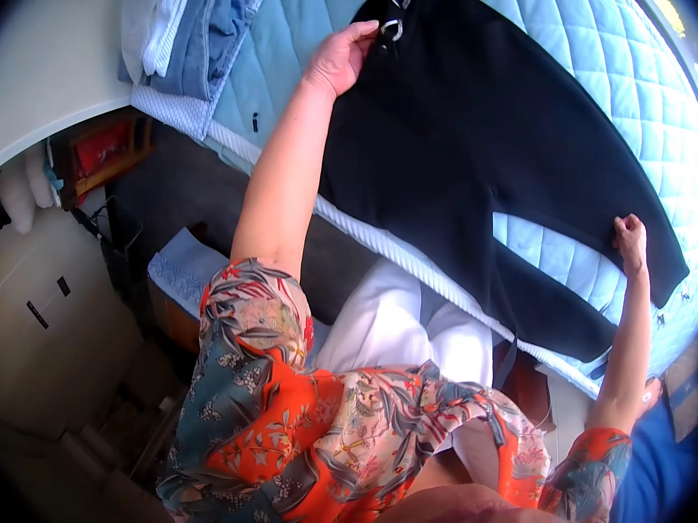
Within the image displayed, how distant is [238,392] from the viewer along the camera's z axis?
0.141 m

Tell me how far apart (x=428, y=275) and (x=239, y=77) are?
0.479 metres

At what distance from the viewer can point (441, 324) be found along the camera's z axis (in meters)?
0.588

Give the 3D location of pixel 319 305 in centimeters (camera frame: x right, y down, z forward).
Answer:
(-14.7, 21.6, 130.9)

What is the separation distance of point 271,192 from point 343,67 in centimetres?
17.9

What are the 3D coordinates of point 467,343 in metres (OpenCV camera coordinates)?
(0.228, 0.161, 0.468)

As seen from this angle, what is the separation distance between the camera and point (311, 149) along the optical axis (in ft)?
0.884

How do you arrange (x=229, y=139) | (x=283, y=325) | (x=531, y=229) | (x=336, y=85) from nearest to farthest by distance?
(x=283, y=325) < (x=336, y=85) < (x=531, y=229) < (x=229, y=139)

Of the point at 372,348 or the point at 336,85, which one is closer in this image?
the point at 336,85

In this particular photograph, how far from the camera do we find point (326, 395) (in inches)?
6.95

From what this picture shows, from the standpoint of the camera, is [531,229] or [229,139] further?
[229,139]

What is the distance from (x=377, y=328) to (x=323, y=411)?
0.971ft

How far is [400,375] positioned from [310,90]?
0.309 m

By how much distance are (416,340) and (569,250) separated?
32.0cm

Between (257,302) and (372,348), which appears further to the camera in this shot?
(372,348)

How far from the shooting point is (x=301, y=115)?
25.5cm

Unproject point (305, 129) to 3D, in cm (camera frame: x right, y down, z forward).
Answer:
(-4.7, -14.1, 26.0)

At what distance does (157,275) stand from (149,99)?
35.38 inches

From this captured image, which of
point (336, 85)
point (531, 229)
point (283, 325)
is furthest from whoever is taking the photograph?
point (531, 229)

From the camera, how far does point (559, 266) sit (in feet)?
1.229

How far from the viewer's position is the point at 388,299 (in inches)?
20.55

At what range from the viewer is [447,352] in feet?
1.400

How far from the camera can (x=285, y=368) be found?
15.8 centimetres
